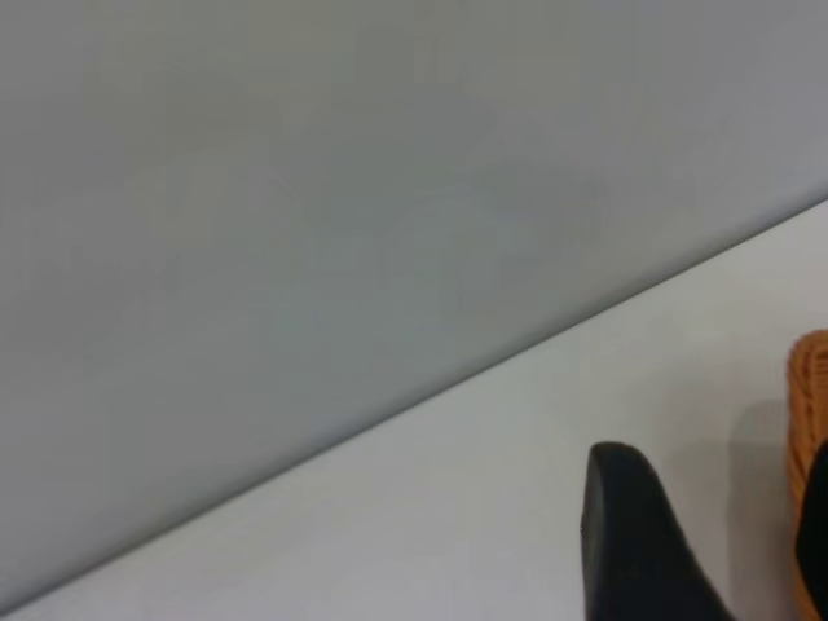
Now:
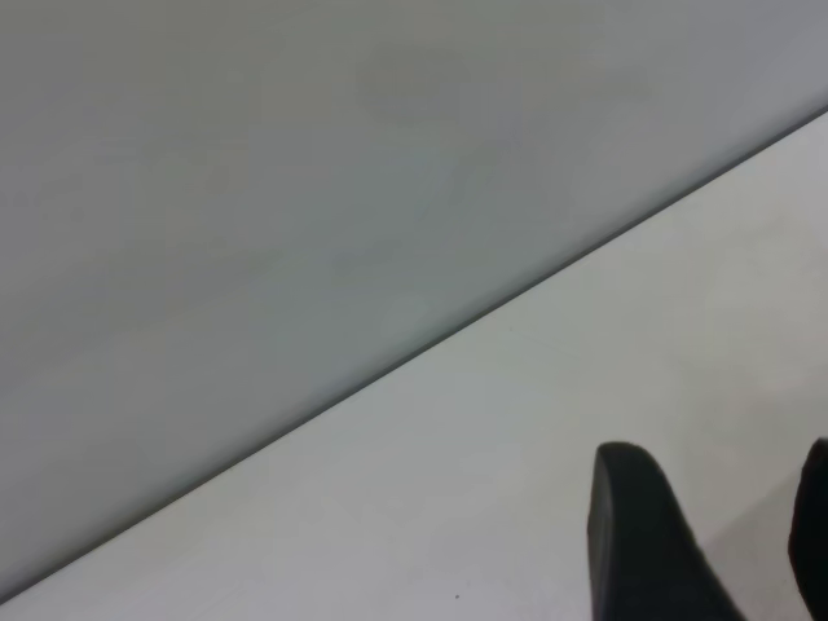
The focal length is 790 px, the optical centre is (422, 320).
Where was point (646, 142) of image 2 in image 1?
[635, 230]
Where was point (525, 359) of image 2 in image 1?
[531, 399]
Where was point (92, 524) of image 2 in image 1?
[184, 505]
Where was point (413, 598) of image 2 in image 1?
[423, 575]
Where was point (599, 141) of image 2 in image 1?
[592, 228]
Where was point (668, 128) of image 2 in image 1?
[654, 220]
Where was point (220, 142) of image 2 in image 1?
[296, 217]
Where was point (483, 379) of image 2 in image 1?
[495, 413]
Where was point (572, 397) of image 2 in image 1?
[566, 431]
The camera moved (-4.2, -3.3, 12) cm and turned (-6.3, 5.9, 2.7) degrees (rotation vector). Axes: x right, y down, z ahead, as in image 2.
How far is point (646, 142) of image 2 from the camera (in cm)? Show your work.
In image 1: (635, 230)
Lens distortion: small
With the camera's turn undone = (635, 230) rotated by (6.3, -5.9, -2.7) degrees = (547, 135)
Shift in x = 547 − 646 = -99 px
Pixels from centre = 547 − 422 = 125 px
Depth = (focal length × move right − pixels from centre × move ahead) ÷ shift = (790 × (-4.2) − 125 × 12) ÷ (-99) = (-3318 − 1500) ÷ (-99) = -4818 ÷ (-99) = 48.7 cm
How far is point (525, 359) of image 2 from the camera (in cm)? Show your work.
In image 1: (531, 399)
Lens distortion: small
With the camera's turn undone = (531, 399) rotated by (6.3, -5.9, -2.7) degrees = (450, 308)
Shift in x = 450 − 525 = -75 px
Pixels from centre = 450 − 422 = 28 px
Depth = (focal length × move right − pixels from centre × move ahead) ÷ shift = (790 × (-4.2) − 28 × 12) ÷ (-75) = (-3318 − 336) ÷ (-75) = -3654 ÷ (-75) = 48.7 cm
